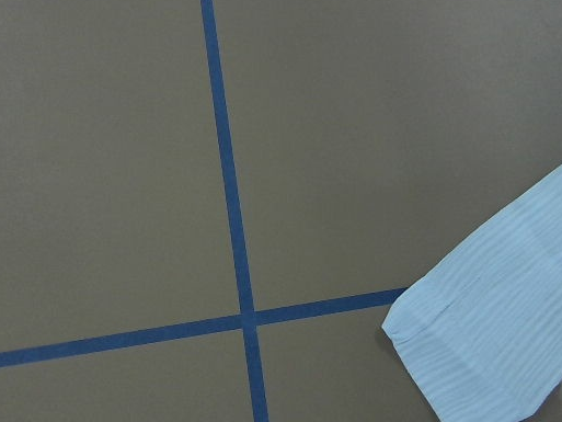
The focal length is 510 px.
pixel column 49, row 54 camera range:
0.412 meters
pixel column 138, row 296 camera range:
0.364 meters
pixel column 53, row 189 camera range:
0.383 meters
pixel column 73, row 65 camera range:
0.409 meters
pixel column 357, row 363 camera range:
0.355 meters
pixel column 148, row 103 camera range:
0.402 meters
